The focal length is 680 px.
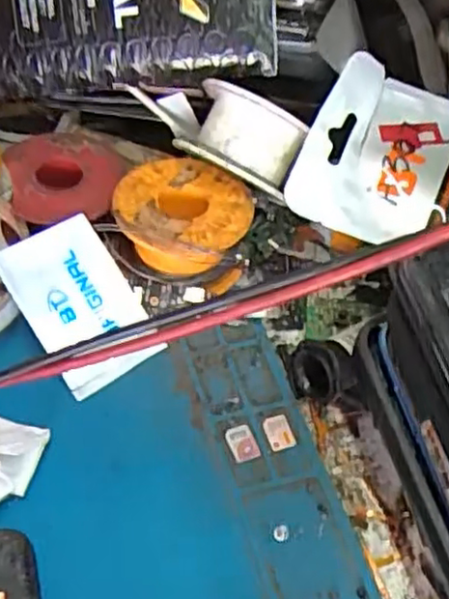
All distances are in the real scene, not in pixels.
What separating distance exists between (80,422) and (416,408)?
112 mm

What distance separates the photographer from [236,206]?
0.27 metres

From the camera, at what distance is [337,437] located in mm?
241

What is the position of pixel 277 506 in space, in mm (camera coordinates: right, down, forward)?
(17, 68, 221)

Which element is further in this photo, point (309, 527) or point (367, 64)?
point (367, 64)

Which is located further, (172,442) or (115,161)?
(115,161)

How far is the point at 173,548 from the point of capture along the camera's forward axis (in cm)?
21.2

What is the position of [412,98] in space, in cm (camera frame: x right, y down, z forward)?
(7.5, -8.0, 28.0)

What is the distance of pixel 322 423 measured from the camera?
24.3 cm

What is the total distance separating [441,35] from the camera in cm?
30.1

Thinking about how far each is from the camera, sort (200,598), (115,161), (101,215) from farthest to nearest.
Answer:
(115,161) > (101,215) > (200,598)

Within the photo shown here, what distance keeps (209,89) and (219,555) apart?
17.8cm

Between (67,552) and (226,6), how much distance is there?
0.671ft

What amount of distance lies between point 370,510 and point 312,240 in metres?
0.12

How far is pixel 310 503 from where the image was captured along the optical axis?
0.731ft

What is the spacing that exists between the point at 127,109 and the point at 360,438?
0.18 metres

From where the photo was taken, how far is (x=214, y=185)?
0.901 ft

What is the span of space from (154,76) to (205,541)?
7.19 inches

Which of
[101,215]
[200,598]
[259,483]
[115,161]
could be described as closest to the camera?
[200,598]

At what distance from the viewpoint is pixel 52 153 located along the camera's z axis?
28.4 cm

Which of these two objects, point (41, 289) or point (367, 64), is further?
point (367, 64)

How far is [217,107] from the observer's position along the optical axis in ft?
0.90

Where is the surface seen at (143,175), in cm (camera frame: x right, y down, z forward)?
(-3.3, -4.9, 27.6)
